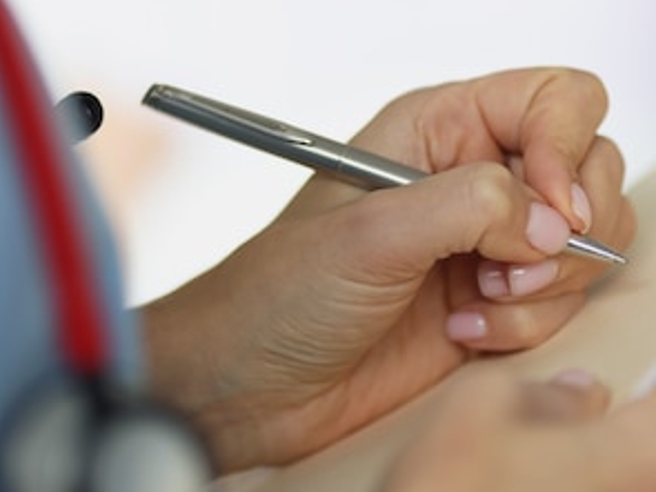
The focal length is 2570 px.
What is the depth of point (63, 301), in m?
0.459
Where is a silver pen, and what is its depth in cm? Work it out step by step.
Pixel: (312, 148)
Edge pixels: (147, 90), (623, 259)
Apparent size = √((623 - 147)² + (259 - 90)²) = 505 px
Physical size ≈ 13.0 cm
Distance = focal length · physical size / apparent size = 2570 · 13.0 / 505 = 66.2 cm
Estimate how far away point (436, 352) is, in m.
0.660
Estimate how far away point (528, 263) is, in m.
0.638
